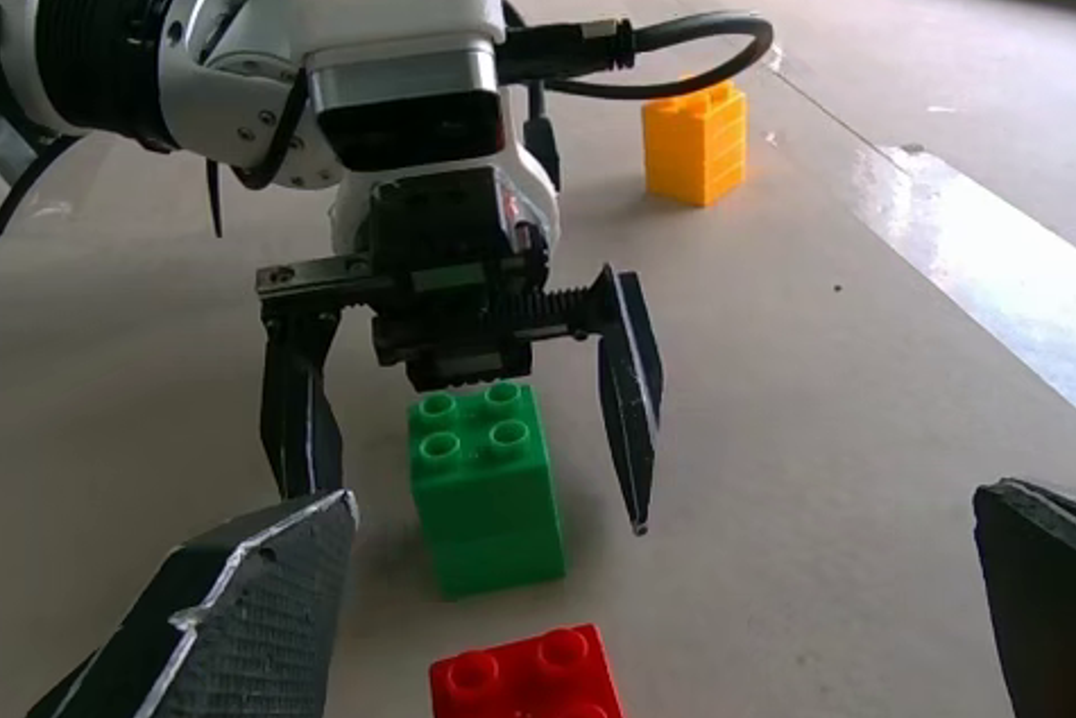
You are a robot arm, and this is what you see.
**Does the green cube surpass 2cm in width?
[1] No
[2] Yes**
2

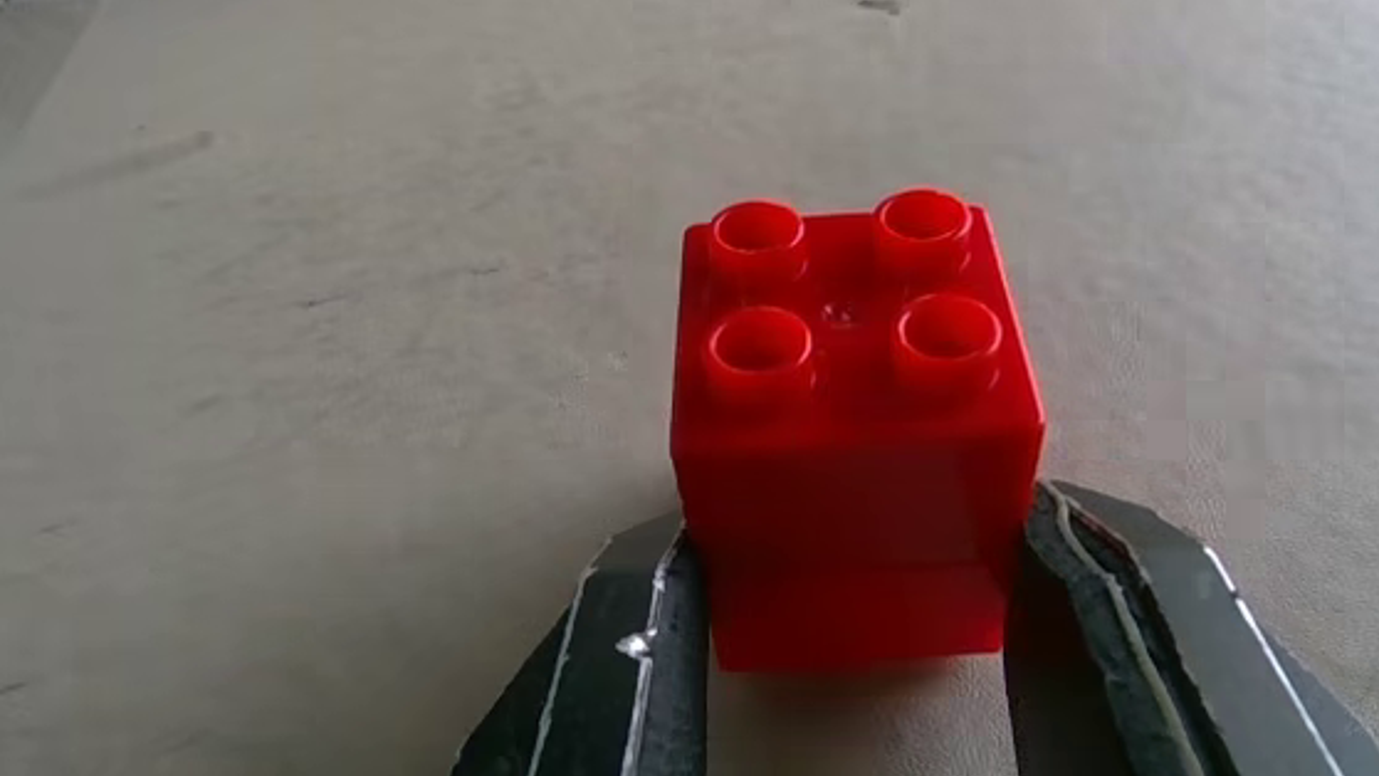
**Does the red cube surpass 2cm in width?
[1] Yes
[2] No**
1

